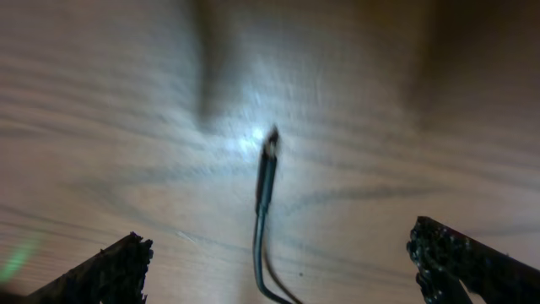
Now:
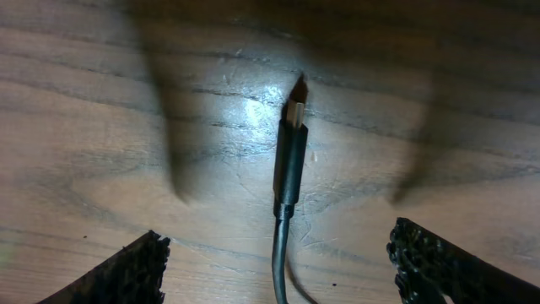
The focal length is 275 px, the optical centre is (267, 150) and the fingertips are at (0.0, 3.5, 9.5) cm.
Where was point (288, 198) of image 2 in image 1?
[265, 203]
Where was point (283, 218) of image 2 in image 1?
[260, 220]
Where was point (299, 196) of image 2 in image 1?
[274, 203]
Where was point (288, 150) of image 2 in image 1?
[264, 173]
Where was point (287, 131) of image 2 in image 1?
[264, 161]
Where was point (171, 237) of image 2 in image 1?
[178, 232]
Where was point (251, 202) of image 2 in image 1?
[240, 206]
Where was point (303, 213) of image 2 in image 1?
[276, 215]
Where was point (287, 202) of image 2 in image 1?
[264, 205]
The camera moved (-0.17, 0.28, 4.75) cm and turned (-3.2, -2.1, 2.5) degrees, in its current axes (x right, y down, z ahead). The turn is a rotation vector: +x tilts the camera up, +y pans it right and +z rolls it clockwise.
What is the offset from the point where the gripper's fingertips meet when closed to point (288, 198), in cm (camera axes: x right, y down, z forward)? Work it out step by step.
Same point in image 1: (265, 203)
Lens distortion: small
Without the rotation = (265, 203) rotated by (3.2, 2.1, -2.5) degrees = (277, 187)
Parallax in x = 277 − 288 = -11 px
Pixels from centre = 277 − 267 = 10 px
Depth = (focal length × move right − pixels from centre × move ahead) ÷ parallax = (275 × (-0.17) − 10 × 4.75) ÷ (-11) = (-46.75 − 47.5) ÷ (-11) = -94.25 ÷ (-11) = 8.6 cm
Right of the camera = (x − centre x) × depth ÷ focal length = (288 − 267) × 8.6 ÷ 275 = 0.7 cm
Down from the camera = (y − centre y) × depth ÷ focal length = (198 − 150) × 8.6 ÷ 275 = 1.5 cm
Offset = (right, down, depth) − fingertips = (0.7, 1.5, 8.6) − (0.0, 3.5, 9.5) = (0.7, -2.0, -0.9) cm
Between the fingers? no
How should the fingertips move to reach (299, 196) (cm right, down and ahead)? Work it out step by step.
Same point in image 1: (274, 203)
Lens distortion: small
Without the rotation = (274, 203) rotated by (3.2, 2.1, -2.5) degrees = (286, 187)
Parallax in x = 286 − 299 = -13 px
Pixels from centre = 286 − 267 = 19 px
Depth = (focal length × move right − pixels from centre × move ahead) ÷ parallax = (275 × (-0.17) − 19 × 4.75) ÷ (-13) = (-46.75 − 90.25) ÷ (-13) = -137 ÷ (-13) = 10.5 cm
Right of the camera = (x − centre x) × depth ÷ focal length = (299 − 267) × 10.5 ÷ 275 = 1.2 cm
Down from the camera = (y − centre y) × depth ÷ focal length = (196 − 150) × 10.5 ÷ 275 = 1.8 cm
Offset = (right, down, depth) − fingertips = (1.2, 1.8, 10.5) − (0.0, 3.5, 9.5) = (1.2, -1.7, 1.0) cm
Between the fingers? no
